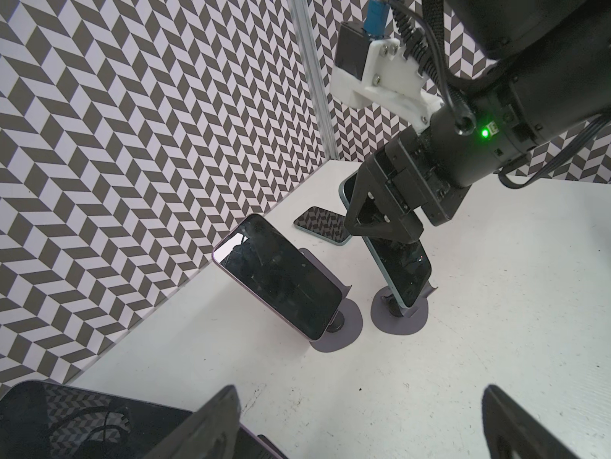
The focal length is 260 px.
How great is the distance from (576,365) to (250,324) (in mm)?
430

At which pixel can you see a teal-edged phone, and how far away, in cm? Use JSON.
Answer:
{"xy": [405, 274], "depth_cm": 27.2}

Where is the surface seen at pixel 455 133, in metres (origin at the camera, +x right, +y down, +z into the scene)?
(0.098, -0.059, 0.157)

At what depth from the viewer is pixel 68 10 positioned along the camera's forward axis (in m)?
0.42

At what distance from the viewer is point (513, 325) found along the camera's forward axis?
278 mm

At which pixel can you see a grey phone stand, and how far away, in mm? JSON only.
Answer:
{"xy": [397, 318], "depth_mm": 342}

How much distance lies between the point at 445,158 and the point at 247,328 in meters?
0.37

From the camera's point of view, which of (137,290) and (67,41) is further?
(137,290)

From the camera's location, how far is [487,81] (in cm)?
13.6

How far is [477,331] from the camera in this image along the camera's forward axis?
28.9cm

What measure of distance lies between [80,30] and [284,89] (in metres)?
0.37

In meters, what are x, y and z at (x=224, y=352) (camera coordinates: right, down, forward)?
(-0.116, 0.173, 0.397)

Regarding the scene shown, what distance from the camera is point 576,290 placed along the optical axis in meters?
0.28

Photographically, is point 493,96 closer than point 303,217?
Yes

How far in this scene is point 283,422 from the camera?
11.57 inches

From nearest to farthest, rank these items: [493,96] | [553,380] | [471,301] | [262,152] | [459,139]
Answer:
[493,96]
[459,139]
[553,380]
[471,301]
[262,152]

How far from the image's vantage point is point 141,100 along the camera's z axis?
1.603 ft

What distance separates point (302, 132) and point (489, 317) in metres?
0.64

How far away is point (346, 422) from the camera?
269 mm
